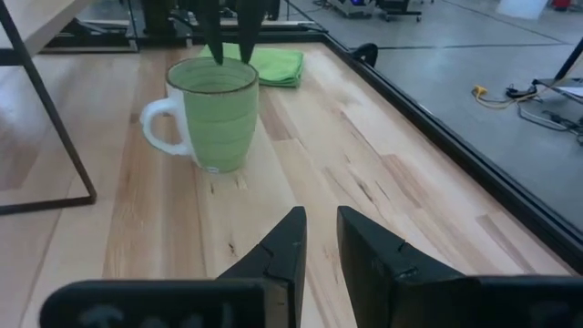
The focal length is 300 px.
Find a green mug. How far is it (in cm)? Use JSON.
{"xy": [211, 103], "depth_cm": 26.4}
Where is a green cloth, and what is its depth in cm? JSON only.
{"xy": [278, 63], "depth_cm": 55.4}
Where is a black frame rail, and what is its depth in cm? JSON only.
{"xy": [15, 57], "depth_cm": 19.2}
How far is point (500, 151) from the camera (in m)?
2.01
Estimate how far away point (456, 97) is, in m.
2.58
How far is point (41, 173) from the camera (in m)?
0.31
